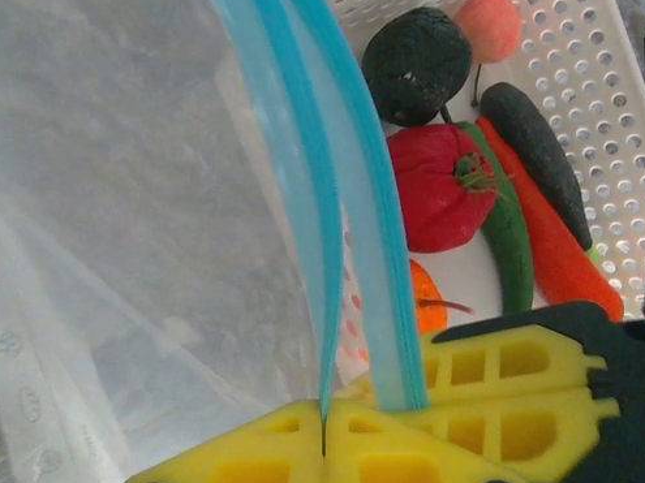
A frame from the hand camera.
farther target (the red chili at pixel (554, 249), the red tomato at pixel (433, 173)) = The red chili
farther target (the long green vegetable at pixel (504, 236), the surface at (46, 33)) = The long green vegetable at pixel (504, 236)
line length the red tomato at pixel (433, 173) to the red chili at pixel (554, 249) = 15.0 cm
the white basket at pixel (613, 67) depth estimate = 32.9 cm
distance camera to the surface at (86, 471) = 22.0 cm
closer to viewer the surface at (643, 100) vs the surface at (142, 300) = The surface at (142, 300)
d(the long green vegetable at pixel (504, 236), the white basket at pixel (613, 67)) = 12.9 cm
